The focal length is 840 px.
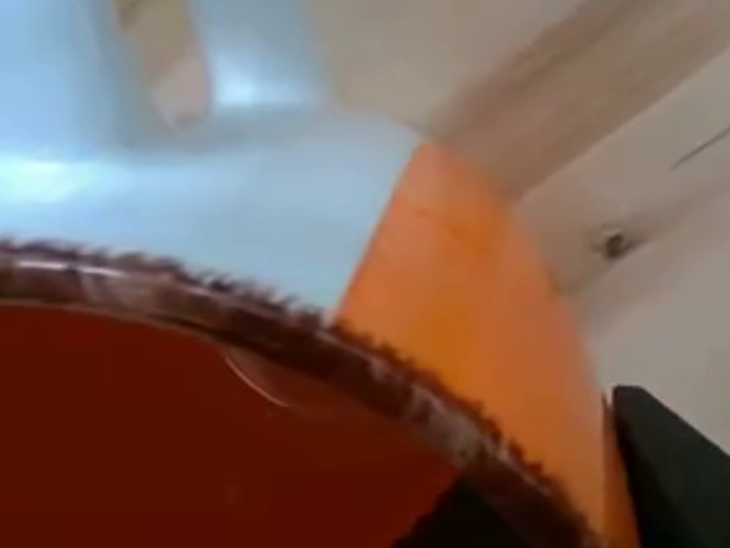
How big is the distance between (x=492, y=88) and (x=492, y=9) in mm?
13

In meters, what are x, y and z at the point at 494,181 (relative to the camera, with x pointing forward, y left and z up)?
(0.148, -0.024, 0.017)

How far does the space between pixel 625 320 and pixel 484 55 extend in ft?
0.179

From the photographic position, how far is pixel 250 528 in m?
0.119

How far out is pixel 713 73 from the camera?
0.129 meters

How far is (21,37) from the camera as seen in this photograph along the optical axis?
6.9 centimetres

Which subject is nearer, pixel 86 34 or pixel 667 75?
pixel 86 34

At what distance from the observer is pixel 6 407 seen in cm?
11.0

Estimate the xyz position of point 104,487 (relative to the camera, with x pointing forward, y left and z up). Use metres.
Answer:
(0.117, 0.034, -0.028)

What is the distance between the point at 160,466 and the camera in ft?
0.389

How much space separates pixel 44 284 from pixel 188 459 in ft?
0.213

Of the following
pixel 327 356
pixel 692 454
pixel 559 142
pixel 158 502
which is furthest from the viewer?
pixel 559 142

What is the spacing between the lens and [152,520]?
120 millimetres

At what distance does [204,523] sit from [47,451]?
22 mm

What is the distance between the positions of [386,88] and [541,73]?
0.090ft

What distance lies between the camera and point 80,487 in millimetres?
116

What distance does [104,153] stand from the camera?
0.073m

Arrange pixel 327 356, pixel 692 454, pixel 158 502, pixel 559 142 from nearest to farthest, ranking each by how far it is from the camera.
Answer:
pixel 327 356, pixel 692 454, pixel 158 502, pixel 559 142

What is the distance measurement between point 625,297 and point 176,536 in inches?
3.33

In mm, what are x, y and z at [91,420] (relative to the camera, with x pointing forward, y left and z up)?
(115, 34, -19)

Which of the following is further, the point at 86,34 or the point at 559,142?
the point at 559,142

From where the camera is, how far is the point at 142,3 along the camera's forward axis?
157 mm
